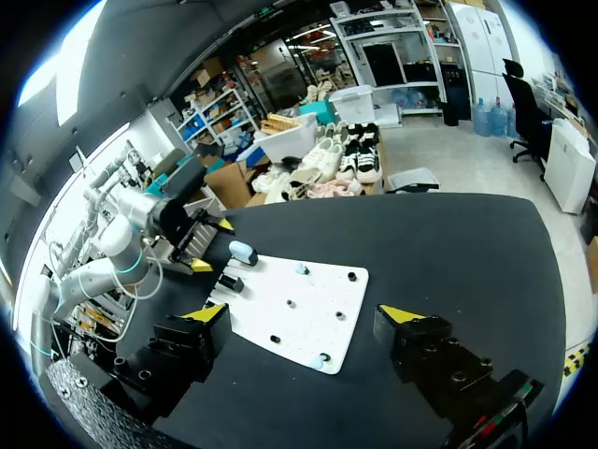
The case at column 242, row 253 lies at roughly 353 millimetres from the camera.
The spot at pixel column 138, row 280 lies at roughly 339 millimetres from the camera.
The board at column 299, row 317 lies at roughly 273 millimetres from the camera.
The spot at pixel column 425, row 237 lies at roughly 279 millimetres from the camera.
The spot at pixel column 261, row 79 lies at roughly 2852 millimetres from the camera.
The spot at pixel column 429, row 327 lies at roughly 65 millimetres from the camera.
